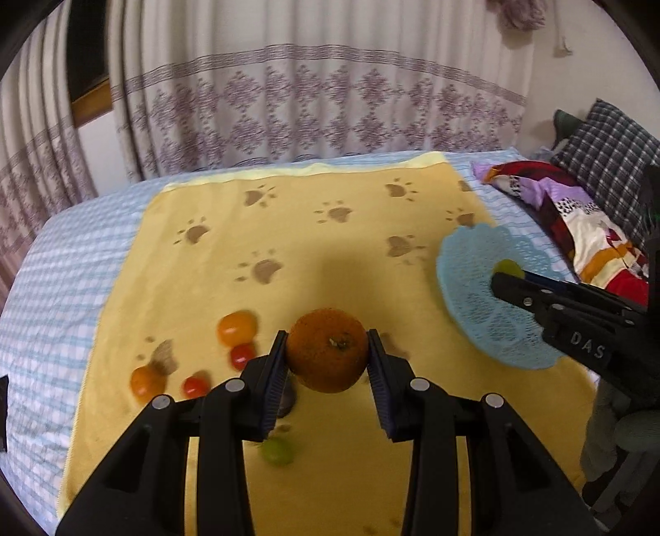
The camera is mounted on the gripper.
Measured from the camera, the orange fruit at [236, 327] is 0.24 m away.
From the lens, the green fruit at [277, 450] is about 0.17 m away.
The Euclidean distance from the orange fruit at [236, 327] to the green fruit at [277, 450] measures 0.13 m.
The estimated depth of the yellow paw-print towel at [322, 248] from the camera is 0.36 m.
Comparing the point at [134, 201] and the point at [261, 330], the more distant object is the point at [134, 201].
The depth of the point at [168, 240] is 0.36 m.
